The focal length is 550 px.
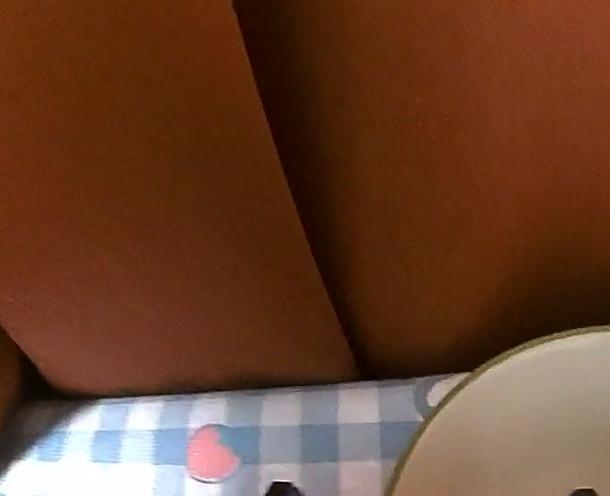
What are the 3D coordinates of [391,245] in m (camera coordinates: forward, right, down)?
(0.174, 0.027, -0.001)

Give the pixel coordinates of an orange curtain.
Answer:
(423, 42)

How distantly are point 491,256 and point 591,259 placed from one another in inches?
1.49

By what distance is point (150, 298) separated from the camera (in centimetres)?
17.8

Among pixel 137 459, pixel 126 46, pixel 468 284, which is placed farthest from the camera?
pixel 137 459

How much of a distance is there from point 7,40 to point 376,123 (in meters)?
0.097

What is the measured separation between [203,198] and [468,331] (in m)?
0.114

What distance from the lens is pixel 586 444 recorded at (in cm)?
13.1

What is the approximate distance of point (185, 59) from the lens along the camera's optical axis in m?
0.121

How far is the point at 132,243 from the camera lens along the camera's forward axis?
0.519 feet

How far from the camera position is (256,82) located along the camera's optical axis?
0.135 metres

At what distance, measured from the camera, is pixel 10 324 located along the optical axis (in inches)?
7.04

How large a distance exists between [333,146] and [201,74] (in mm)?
43

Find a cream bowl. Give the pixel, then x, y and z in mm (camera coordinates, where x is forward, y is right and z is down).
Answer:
(495,471), at (128, 49, 58)

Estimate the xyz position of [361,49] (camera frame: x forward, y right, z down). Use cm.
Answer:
(12.9, 1.2, -4.9)

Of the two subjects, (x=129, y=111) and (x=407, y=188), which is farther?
(x=407, y=188)

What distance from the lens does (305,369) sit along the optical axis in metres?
0.217

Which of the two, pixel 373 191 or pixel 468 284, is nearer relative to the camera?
pixel 373 191

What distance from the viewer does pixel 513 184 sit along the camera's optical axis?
0.511 ft
